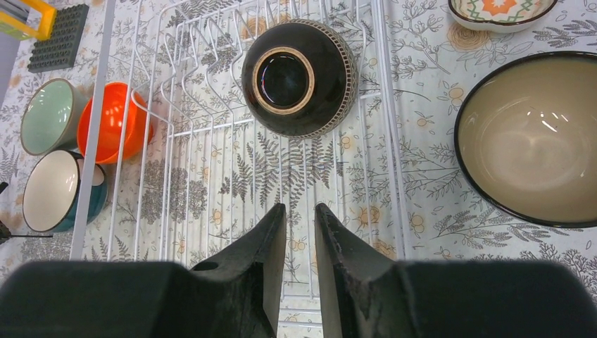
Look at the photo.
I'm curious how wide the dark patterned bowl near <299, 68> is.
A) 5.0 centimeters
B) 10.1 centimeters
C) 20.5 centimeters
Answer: B
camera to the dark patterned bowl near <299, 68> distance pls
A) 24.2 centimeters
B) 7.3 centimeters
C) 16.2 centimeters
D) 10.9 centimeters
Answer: A
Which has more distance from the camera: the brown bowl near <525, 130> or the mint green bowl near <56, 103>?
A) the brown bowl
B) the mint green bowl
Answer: B
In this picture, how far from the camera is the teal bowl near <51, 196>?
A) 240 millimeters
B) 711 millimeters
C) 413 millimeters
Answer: C
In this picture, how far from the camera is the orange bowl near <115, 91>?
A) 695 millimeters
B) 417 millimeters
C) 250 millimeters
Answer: B
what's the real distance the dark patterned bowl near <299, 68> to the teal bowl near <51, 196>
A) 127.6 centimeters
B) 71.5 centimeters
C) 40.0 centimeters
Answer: C
